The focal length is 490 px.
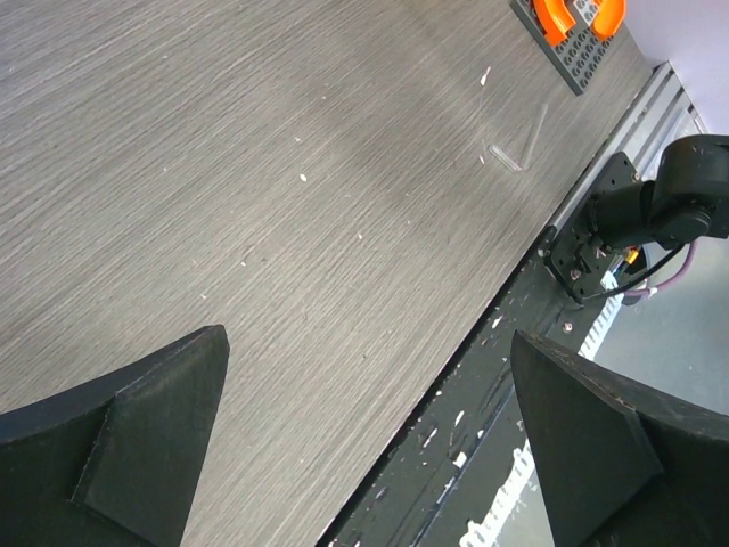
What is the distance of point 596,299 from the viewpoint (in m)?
0.501

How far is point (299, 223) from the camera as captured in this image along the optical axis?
362 millimetres

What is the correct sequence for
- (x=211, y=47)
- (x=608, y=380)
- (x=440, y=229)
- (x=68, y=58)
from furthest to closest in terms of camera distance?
(x=440, y=229)
(x=211, y=47)
(x=68, y=58)
(x=608, y=380)

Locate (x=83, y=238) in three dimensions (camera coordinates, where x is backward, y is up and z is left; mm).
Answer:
(-293, 20, 166)

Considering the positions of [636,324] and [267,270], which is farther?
[636,324]

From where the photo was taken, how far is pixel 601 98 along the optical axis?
57.6cm

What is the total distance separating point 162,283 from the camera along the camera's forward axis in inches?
12.24

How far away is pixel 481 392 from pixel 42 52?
39.7 cm

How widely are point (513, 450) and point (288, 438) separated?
8.26 inches

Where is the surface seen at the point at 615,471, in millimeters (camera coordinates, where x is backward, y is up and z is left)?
(-84, -34, -44)

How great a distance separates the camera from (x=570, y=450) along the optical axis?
0.103 metres

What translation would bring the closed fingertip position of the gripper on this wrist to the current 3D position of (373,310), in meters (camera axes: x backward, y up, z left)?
(-0.234, -0.010, -0.006)

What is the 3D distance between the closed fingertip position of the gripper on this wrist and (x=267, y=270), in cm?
20.8

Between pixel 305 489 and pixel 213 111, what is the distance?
0.880 ft

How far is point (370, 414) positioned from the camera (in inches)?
14.56

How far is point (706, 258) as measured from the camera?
0.643 m

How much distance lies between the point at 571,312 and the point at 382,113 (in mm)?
273

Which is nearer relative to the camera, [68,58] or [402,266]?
[68,58]

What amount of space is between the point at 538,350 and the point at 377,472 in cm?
27.9

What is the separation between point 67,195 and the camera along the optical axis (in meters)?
0.291

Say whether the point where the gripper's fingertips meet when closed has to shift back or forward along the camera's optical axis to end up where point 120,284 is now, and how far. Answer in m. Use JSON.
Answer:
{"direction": "forward", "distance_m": 0.149}

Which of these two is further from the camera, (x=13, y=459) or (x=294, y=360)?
(x=294, y=360)

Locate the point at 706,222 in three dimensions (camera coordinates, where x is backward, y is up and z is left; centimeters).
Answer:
(-40.5, 4.3, -28.9)

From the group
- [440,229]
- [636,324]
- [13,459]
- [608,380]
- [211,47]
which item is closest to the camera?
[13,459]

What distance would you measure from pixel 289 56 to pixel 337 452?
11.75 inches

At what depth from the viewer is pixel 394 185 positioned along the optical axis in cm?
40.9

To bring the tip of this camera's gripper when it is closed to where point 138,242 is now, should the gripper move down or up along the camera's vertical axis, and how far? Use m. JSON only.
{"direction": "up", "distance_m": 0.038}
